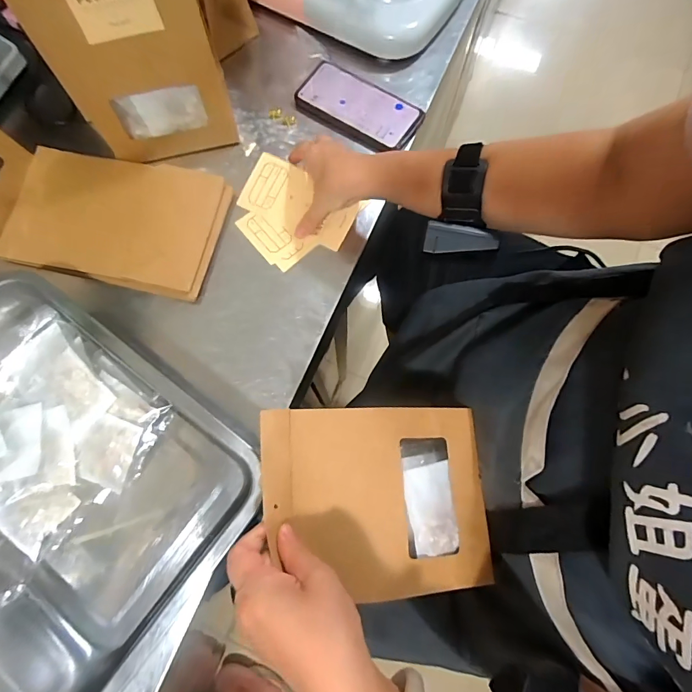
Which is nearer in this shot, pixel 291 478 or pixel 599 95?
pixel 291 478

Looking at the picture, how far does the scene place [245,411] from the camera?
44.0cm

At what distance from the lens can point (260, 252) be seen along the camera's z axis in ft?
1.56

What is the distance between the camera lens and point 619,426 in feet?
0.75

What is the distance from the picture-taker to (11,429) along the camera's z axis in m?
0.39

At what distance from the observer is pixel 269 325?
0.46 m

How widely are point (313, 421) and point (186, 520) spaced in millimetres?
191

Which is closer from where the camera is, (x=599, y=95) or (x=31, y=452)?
(x=31, y=452)

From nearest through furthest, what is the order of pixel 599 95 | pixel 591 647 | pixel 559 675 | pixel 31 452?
1. pixel 591 647
2. pixel 559 675
3. pixel 31 452
4. pixel 599 95

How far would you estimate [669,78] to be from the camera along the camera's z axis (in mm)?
1694

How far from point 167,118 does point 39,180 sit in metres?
0.17

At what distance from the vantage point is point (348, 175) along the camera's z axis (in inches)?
15.85

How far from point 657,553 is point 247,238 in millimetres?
457

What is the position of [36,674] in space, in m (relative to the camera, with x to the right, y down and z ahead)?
(-0.265, 0.281, 0.338)

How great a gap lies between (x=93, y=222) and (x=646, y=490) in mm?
562

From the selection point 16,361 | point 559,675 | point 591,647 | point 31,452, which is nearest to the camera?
point 591,647

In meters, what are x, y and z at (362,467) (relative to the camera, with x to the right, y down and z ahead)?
(0.014, 0.102, 0.335)

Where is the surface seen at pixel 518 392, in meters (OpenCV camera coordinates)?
(0.142, 0.039, 0.331)

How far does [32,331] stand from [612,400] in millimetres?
539

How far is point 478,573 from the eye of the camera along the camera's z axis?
33.6 cm

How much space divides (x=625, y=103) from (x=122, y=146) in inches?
81.39

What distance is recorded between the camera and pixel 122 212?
473 mm

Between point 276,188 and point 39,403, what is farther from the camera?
point 276,188
